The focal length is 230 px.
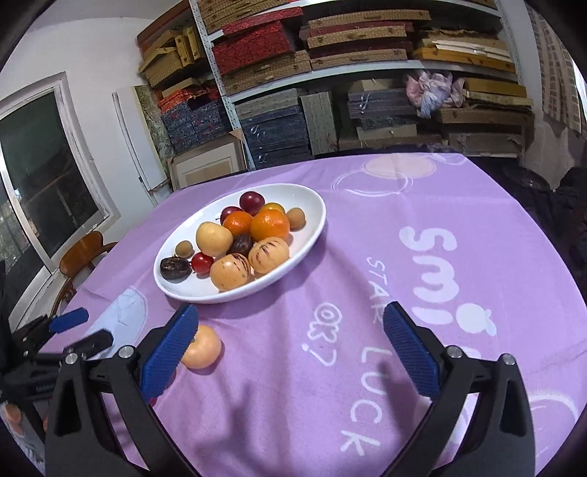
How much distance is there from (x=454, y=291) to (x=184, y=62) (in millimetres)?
1780

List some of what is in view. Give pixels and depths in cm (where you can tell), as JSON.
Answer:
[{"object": "purple tablecloth", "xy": [422, 286], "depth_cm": 18.7}, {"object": "pear", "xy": [201, 346], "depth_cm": 16.9}, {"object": "white plate", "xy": [312, 228]}]

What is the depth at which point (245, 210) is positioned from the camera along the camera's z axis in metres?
0.340

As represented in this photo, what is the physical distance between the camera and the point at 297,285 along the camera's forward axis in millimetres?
235

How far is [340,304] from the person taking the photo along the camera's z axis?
0.658 ft

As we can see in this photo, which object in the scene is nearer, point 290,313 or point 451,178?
point 290,313

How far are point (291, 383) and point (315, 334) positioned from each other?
50 mm

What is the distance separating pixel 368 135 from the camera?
3.615 feet

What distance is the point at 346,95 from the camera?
3.630 feet

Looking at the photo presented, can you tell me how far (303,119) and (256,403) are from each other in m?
1.336

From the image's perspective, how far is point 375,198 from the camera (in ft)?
1.071

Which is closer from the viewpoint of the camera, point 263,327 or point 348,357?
point 348,357

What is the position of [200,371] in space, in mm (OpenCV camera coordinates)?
(-85, 123, 176)

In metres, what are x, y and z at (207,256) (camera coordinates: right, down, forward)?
(-0.104, 0.019, 0.271)

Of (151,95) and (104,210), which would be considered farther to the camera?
(151,95)

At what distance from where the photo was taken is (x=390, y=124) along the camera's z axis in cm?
102.9

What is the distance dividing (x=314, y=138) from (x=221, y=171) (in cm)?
61.7

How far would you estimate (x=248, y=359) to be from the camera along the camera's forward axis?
0.585 ft
